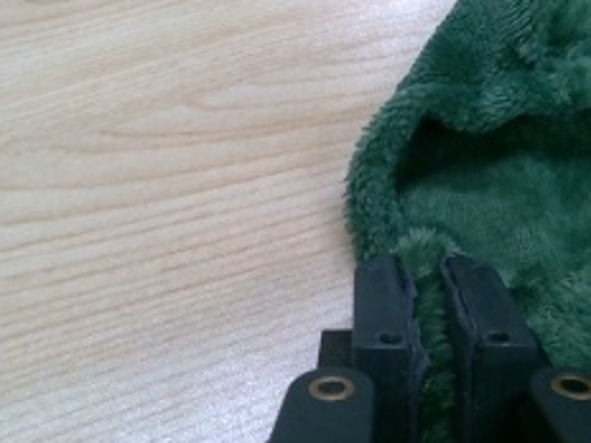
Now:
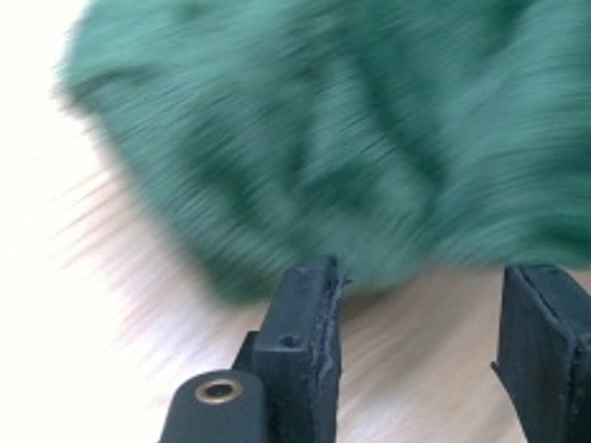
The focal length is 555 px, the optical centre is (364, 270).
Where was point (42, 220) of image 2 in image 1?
out of view
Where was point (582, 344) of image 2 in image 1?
on the gripper
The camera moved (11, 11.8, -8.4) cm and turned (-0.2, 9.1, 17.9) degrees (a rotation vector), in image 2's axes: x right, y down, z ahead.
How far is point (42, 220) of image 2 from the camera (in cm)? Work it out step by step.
In image 1: out of view, so can't triangulate
Estimated depth ≈ 16.2 cm
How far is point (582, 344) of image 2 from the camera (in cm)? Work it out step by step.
In image 1: it moves with the camera, so can't triangulate
Estimated depth ≈ 7.0 cm
